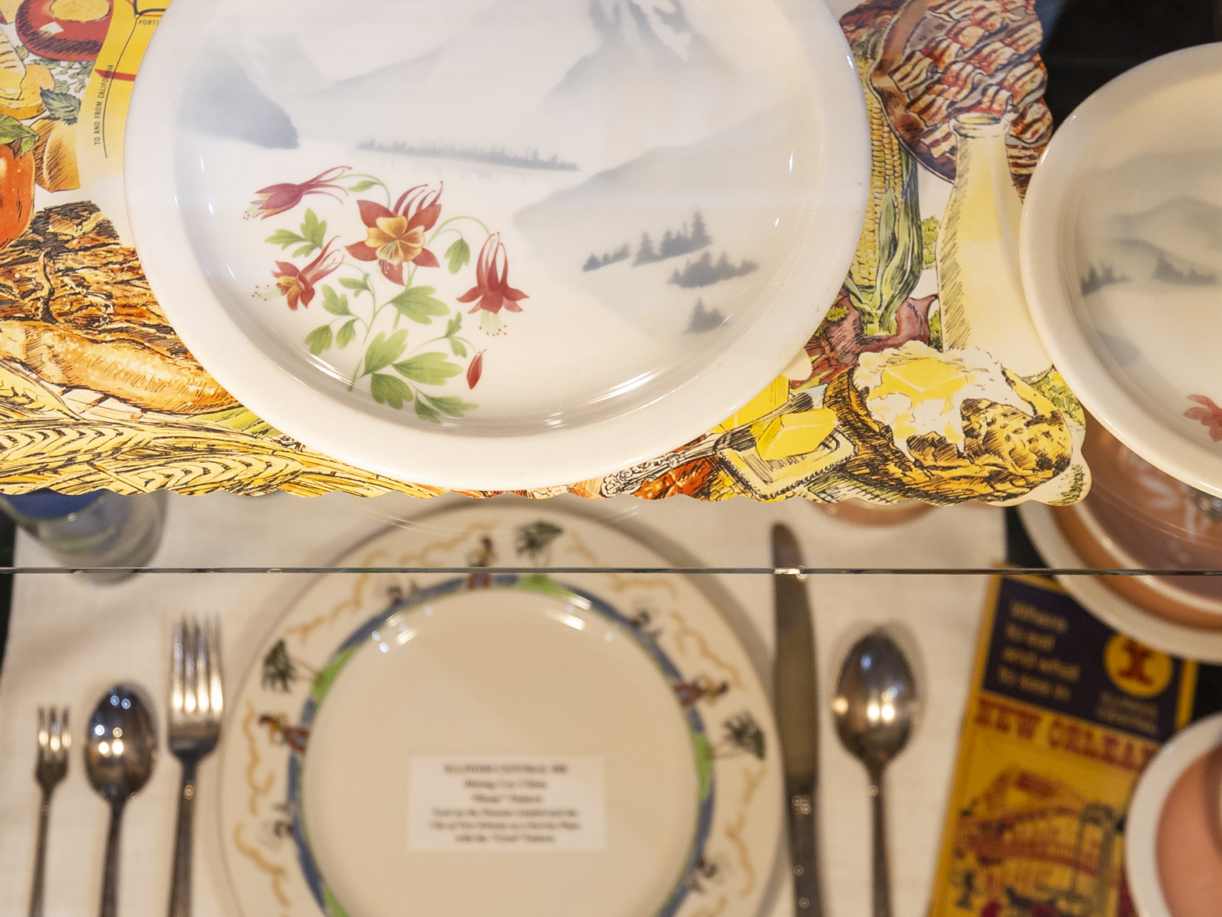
in the picture how much farther away the plate with blue rim at x=504, y=793 is than the illustrated placemat at x=161, y=422
Answer in cm. Tell me briefly.
=> 15.8 centimeters farther.
From the camera's viewpoint, is the floral china plate at x=499, y=159 closer in than pixel x=193, y=585?
=> Yes.
Depth to pixel x=569, y=539, please. Answer in cm. Tell me briefly.
=> 71.2 centimeters or so.
